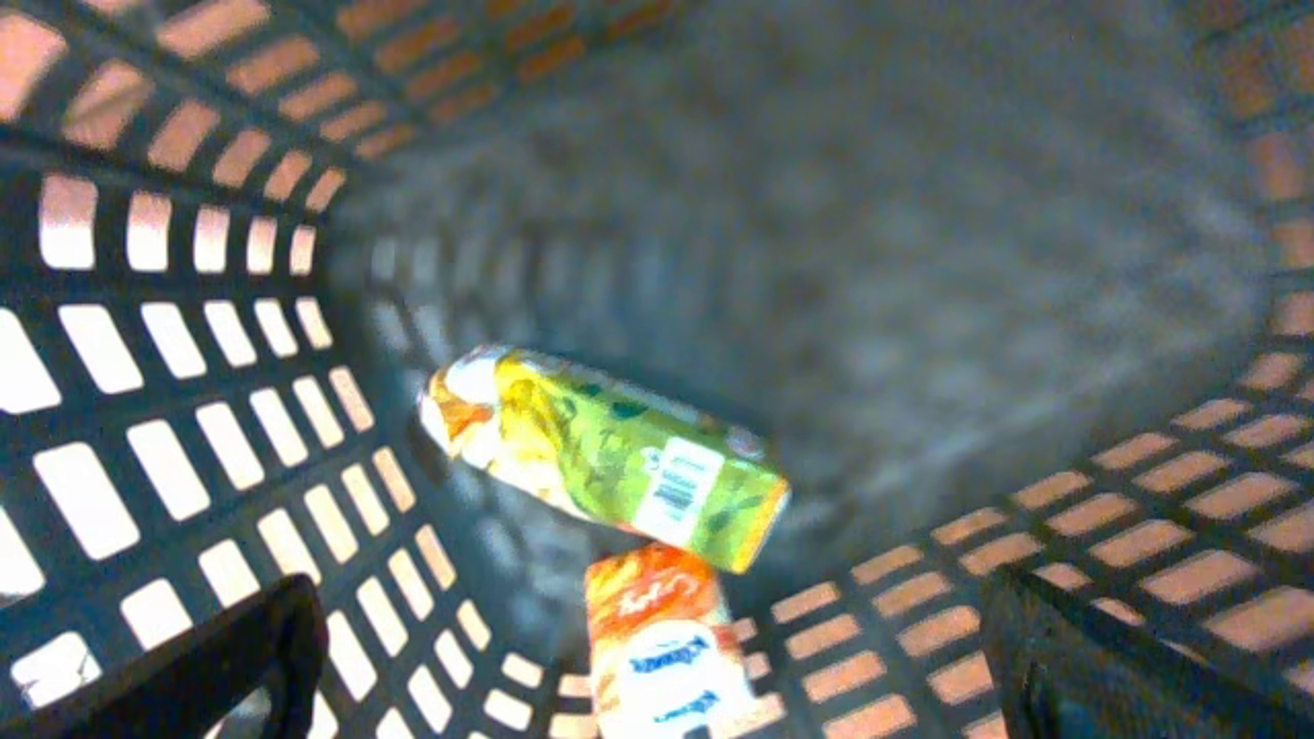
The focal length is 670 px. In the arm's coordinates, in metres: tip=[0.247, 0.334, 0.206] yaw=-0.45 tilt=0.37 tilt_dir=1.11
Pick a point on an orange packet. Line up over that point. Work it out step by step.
Orange packet: at (664, 645)
Spot straight below the gripper: (654, 436)
Error right in the picture ≈ 0.004 m
Error up in the picture ≈ -0.073 m
Picture right, in the arm's axes = (cos(yaw), sin(yaw)) = (cos(-0.45), sin(-0.45)) = (0.900, -0.435)
Picture up, in the arm's axes = (-sin(yaw), cos(yaw)) = (0.435, 0.900)
Move = error right × picture right + error up × picture up = 0.004 × (0.900, -0.435) + (-0.073) × (0.435, 0.900) = (-0.028, -0.067) m
Target = tip + move = (0.247, 0.334) + (-0.028, -0.067) = (0.219, 0.267) m
Distance to move = √((-0.028)² + (-0.067)²) = 0.073 m
Already lined up (within 0.02 m)? 0.073 ≥ 0.02, so no
